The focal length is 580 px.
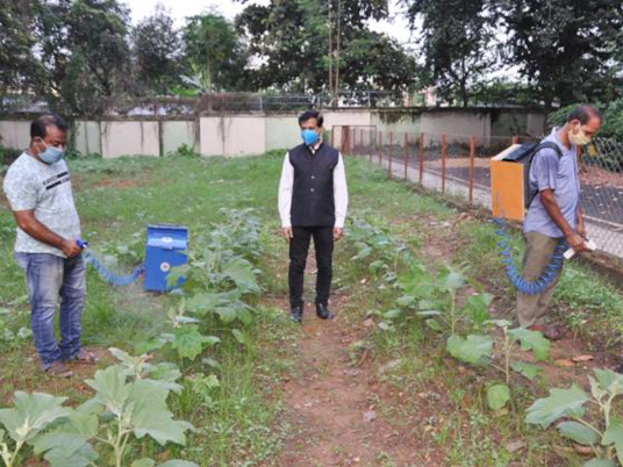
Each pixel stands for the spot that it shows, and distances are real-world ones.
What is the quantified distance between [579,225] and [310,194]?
198 cm

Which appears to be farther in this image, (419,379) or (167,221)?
(167,221)

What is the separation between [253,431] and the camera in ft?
10.4

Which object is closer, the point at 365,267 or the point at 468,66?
the point at 365,267

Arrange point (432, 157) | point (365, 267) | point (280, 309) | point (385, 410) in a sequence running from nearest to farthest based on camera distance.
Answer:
point (385, 410)
point (280, 309)
point (365, 267)
point (432, 157)

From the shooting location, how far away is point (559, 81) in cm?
2058

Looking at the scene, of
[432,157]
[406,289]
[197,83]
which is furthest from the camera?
[197,83]

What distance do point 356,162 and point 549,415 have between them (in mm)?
14736

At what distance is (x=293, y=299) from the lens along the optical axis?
4887 millimetres

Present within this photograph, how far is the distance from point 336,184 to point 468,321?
1.48m

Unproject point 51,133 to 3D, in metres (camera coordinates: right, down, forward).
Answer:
(-1.57, -0.61, 3.52)

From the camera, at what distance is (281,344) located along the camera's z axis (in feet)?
14.5

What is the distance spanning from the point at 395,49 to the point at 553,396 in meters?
25.8

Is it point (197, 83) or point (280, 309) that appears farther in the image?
point (197, 83)

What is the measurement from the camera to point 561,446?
2929mm

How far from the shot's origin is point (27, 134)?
78.8 feet

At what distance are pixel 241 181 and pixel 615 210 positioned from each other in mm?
8410

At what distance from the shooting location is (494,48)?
858 inches

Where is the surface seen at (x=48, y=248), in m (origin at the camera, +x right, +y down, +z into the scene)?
(-1.63, 0.09, 3.59)

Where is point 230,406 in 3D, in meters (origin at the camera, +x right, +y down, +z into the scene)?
(-0.46, 0.99, 3.33)

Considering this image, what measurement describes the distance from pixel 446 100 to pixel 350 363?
911 inches

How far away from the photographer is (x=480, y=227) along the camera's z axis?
7.51 metres

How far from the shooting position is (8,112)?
78.7ft
